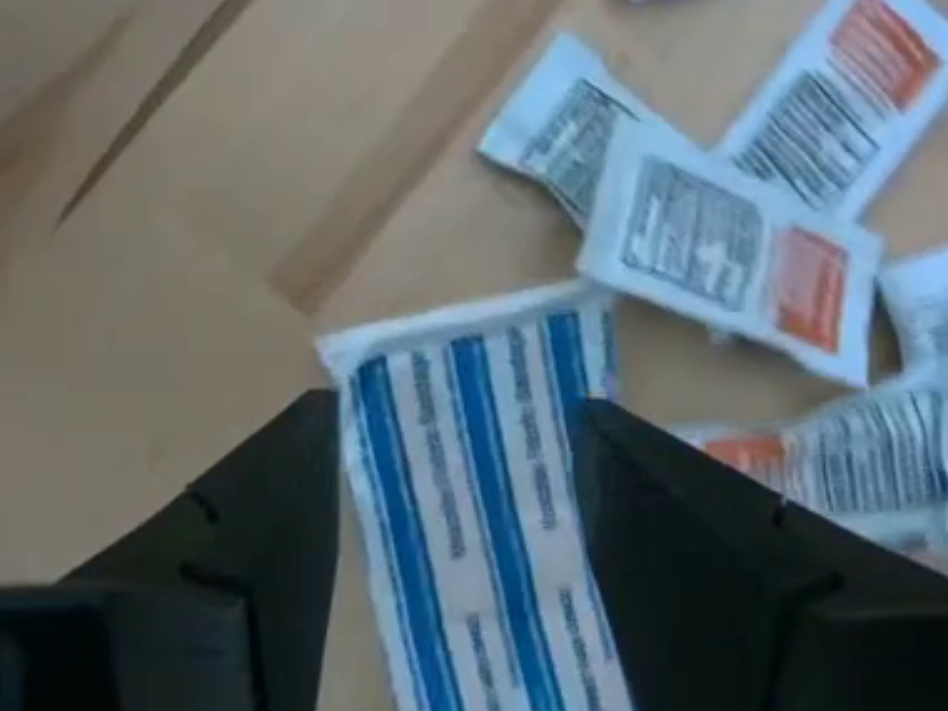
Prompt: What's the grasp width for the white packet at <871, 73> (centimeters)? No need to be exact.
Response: 3 centimeters.

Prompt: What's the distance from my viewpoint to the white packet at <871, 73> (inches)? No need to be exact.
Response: 6 inches.

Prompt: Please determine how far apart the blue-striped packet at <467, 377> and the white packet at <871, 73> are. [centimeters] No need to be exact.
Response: 10 centimeters.

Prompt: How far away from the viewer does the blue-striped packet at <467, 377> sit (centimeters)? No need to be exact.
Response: 14 centimeters.

